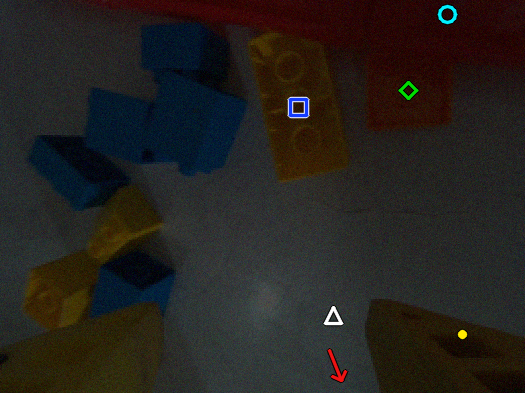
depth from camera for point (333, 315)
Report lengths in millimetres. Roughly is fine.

169

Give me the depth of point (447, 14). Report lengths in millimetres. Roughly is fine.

99

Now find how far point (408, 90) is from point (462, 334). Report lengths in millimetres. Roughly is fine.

97

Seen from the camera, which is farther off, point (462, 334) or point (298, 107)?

point (298, 107)

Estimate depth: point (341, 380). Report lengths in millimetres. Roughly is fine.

173

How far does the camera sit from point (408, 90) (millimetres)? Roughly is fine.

131

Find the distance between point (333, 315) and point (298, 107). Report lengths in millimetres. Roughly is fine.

108

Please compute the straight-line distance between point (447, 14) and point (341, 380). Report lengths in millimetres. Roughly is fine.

174

